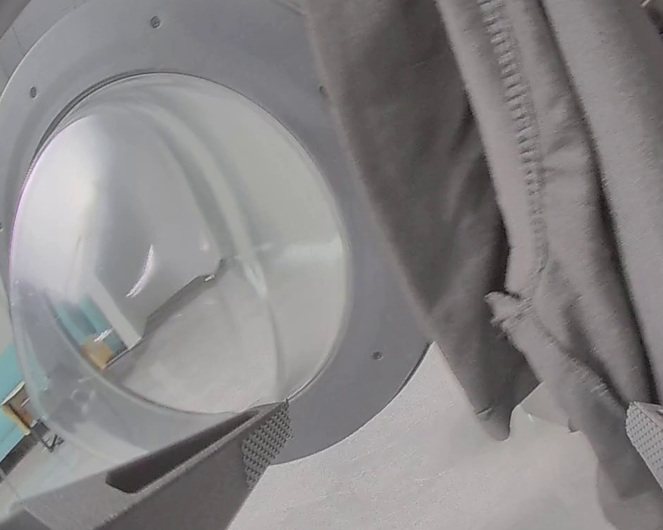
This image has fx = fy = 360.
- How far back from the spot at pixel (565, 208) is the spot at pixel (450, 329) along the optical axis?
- Around 0.041 metres.
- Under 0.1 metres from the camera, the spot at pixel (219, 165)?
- No.
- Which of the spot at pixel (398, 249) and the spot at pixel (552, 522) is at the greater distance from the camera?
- The spot at pixel (552, 522).
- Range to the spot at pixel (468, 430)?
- Around 0.530 metres.
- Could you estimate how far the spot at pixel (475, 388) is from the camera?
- Around 0.132 metres.
